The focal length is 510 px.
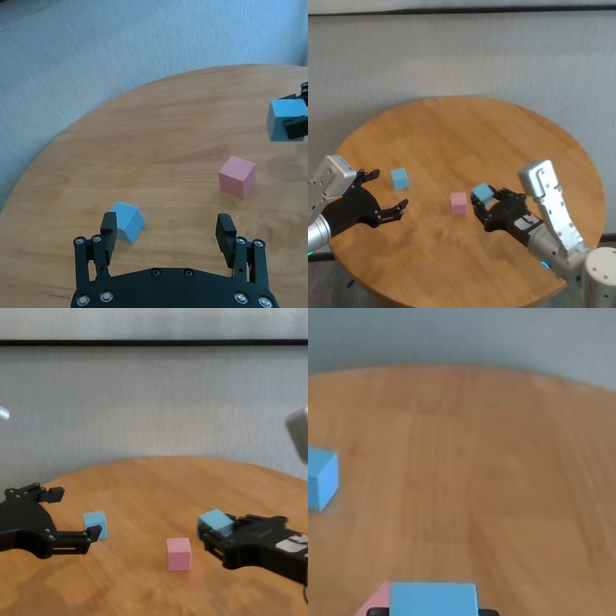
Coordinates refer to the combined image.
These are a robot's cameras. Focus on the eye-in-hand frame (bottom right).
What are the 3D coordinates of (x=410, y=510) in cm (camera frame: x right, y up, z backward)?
(-3.6, -3.4, -34.8)

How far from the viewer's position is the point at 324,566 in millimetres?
296

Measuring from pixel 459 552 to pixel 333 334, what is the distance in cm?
44.8

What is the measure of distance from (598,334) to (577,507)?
0.731 feet

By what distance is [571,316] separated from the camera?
1.733 ft

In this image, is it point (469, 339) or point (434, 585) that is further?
point (469, 339)

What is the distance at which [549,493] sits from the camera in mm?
385

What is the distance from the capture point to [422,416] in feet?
1.509

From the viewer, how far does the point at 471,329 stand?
582mm

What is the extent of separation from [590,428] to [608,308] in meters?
0.124

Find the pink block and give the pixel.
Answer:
(380, 597)

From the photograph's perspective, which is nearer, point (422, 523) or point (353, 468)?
point (422, 523)

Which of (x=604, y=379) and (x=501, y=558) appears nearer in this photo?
(x=501, y=558)

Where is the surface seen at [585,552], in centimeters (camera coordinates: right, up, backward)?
(7.8, -5.8, -33.6)

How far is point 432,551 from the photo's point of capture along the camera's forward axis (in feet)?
1.048

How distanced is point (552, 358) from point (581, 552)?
277mm

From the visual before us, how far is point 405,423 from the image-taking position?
0.446 metres

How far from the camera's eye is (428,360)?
2.044ft
